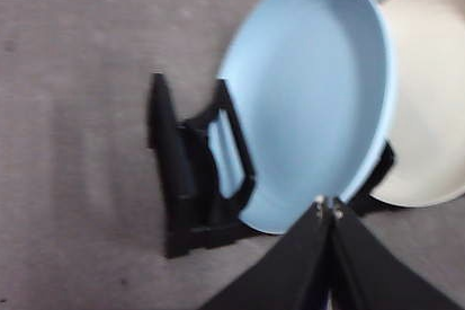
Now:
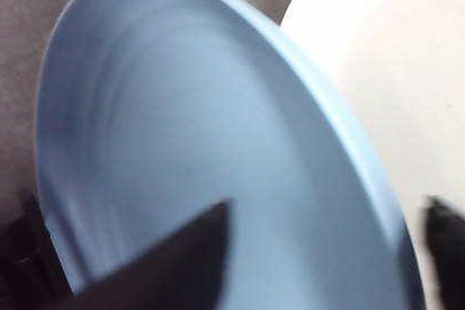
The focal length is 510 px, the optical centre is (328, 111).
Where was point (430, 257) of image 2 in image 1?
on the gripper
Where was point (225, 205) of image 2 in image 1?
on the gripper
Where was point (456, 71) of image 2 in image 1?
[438, 69]
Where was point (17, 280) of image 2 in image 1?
[195, 146]
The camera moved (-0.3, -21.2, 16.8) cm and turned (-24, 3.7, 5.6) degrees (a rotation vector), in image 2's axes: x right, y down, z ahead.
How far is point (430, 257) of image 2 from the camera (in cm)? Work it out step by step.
Same point in image 1: it moves with the camera, so can't triangulate
Depth by eye ≈ 12.5 cm
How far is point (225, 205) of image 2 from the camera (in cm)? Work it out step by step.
Same point in image 1: it moves with the camera, so can't triangulate
Depth by eye ≈ 12.7 cm
